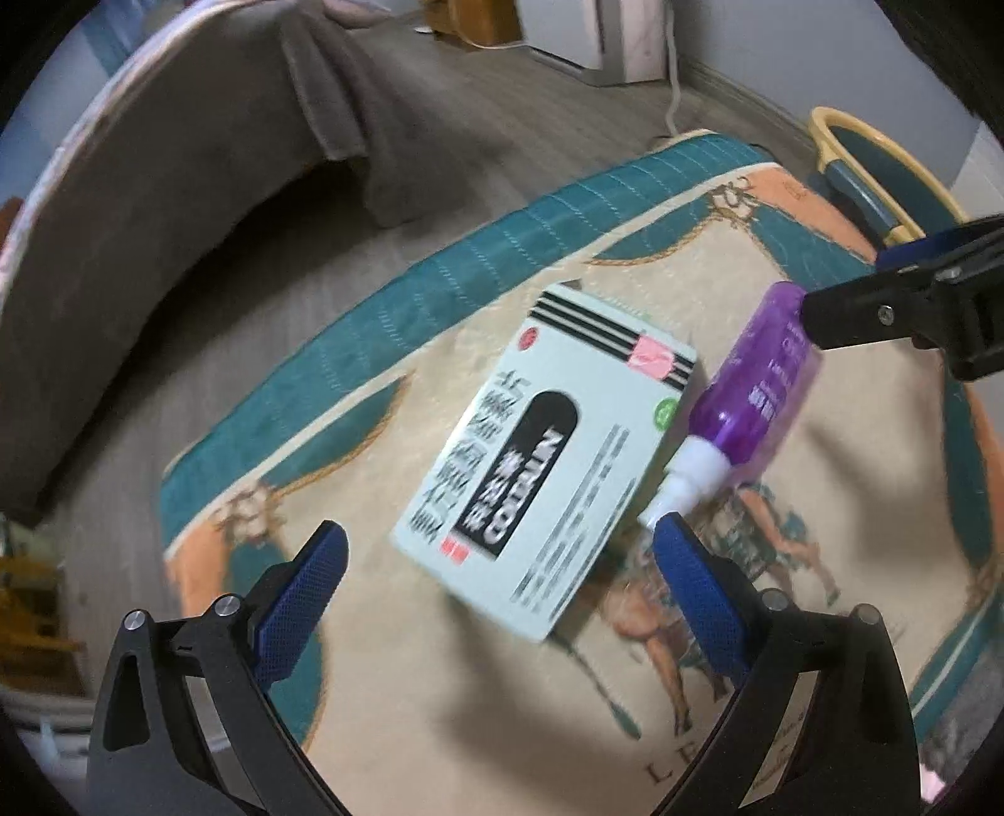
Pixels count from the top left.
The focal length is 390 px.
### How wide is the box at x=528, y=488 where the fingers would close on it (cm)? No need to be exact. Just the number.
7

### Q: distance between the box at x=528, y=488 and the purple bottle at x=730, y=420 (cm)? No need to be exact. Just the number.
8

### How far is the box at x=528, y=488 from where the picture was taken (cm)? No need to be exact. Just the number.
13

